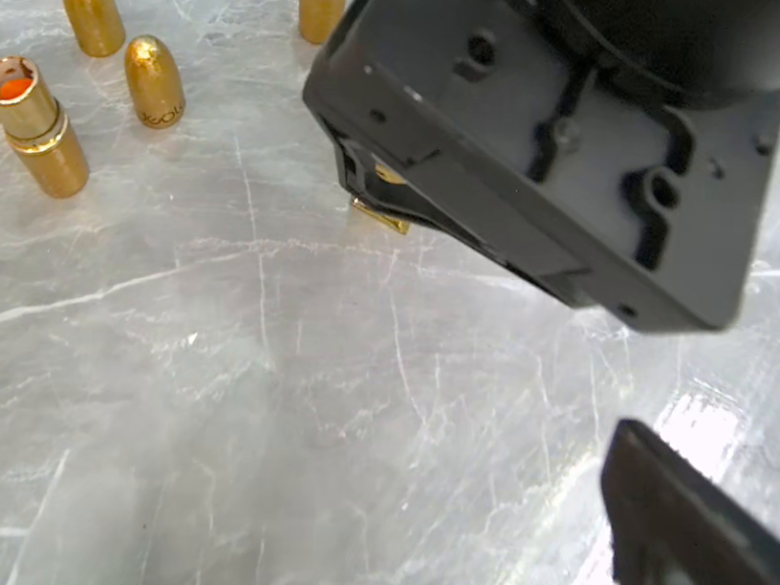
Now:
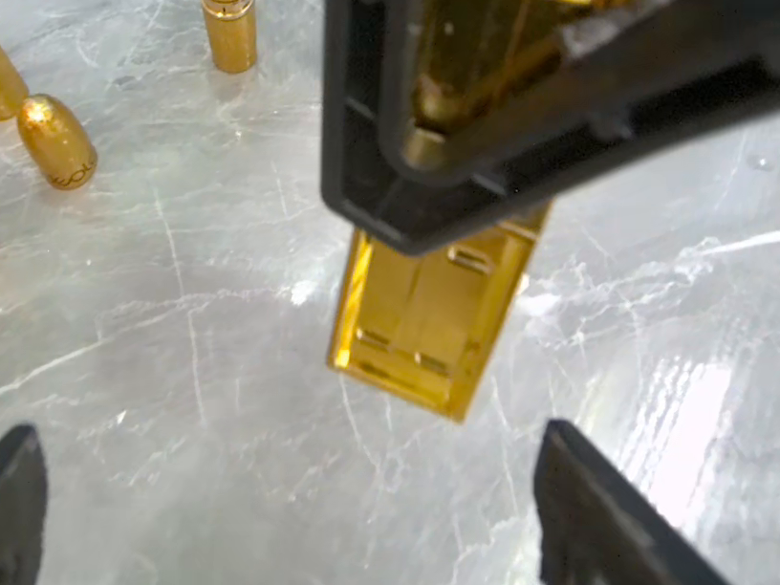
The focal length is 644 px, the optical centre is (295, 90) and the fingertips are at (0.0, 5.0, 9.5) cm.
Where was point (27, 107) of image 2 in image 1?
[137, 45]
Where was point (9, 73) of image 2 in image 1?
[113, 13]
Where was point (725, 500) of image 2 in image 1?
[748, 501]
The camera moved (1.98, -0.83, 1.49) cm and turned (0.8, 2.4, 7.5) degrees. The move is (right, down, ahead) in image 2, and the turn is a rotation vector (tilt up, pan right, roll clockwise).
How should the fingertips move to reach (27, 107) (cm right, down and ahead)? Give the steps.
In image 1: (137, 45)
Lens distortion: small
With the camera's turn undone = (137, 45) rotated by (-0.8, -2.4, -7.5) degrees = (104, 77)
Parallax in x = 104 - 27 = 77 px
Pixels from centre = 104 - 295 = -191 px
Depth = (focal length · move right - pixels from centre · move ahead) / parallax = (644 · 1.98 - (-191) · 1.49) / 77 = (1275.12 - (-284.59)) / 77 = 1559.71 / 77 = 20.3 cm
Right of the camera = (x - centre x) · depth / focal length = (27 - 295) · 20.3 / 644 = -8.4 cm
Down from the camera = (y - centre y) · depth / focal length = (107 - 90) · 20.3 / 644 = 0.5 cm
From the fingertips = (right, down, depth) - fingertips = (-8.4, 0.5, 20.3) - (0.0, 5.0, 9.5) = (-8.4, -4.5, 10.8) cm
Between the fingers? no
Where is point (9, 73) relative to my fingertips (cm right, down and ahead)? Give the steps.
In image 1: (113, 13)
Lens distortion: small
With the camera's turn undone = (113, 13) rotated by (-0.8, -2.4, -7.5) degrees = (76, 48)
Parallax in x = 76 - 9 = 67 px
Pixels from centre = 76 - 295 = -219 px
Depth = (focal length · move right - pixels from centre · move ahead) / parallax = (644 · 1.98 - (-219) · 1.49) / 67 = (1275.12 - (-326.31)) / 67 = 1601.43 / 67 = 23.9 cm
Right of the camera = (x - centre x) · depth / focal length = (9 - 295) · 23.9 / 644 = -10.6 cm
Down from the camera = (y - centre y) · depth / focal length = (73 - 90) · 23.9 / 644 = -0.6 cm
From the fingertips = (right, down, depth) - fingertips = (-10.6, -0.6, 23.9) - (0.0, 5.0, 9.5) = (-10.6, -5.6, 14.4) cm
Between the fingers? no
